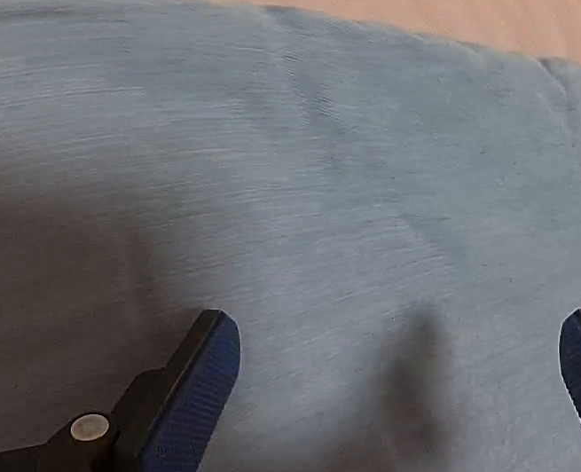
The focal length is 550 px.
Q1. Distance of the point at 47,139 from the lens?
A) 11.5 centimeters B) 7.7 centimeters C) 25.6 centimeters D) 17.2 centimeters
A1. A

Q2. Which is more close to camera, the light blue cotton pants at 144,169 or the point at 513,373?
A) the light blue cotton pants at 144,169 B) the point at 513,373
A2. A

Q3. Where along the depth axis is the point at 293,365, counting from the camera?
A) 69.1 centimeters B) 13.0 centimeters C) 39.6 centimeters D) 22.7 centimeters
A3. B

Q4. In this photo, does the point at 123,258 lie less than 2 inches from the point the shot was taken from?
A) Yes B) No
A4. B

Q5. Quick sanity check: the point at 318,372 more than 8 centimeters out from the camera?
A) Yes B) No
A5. A

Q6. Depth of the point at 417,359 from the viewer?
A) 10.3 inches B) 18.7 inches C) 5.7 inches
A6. C

